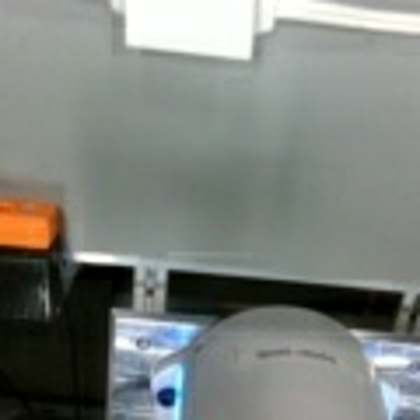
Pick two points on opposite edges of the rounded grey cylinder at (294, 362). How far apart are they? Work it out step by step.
Physical size ~ 12.1 cm
Endpoints: (190, 362), (365, 362)
Apparent size = 365 - 190 = 175 px
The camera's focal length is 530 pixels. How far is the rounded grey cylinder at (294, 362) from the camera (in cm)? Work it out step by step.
Distance = focal length * physical size / apparent size = 530 * 12.1 / 175 = 36.6 cm
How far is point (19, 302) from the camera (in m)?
0.24
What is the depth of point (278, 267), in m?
0.25
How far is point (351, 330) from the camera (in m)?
0.39
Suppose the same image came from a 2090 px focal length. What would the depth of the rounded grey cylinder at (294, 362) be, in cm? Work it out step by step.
Distance = focal length * physical size / apparent size = 2090 * 12.1 / 175 = 144.5 cm
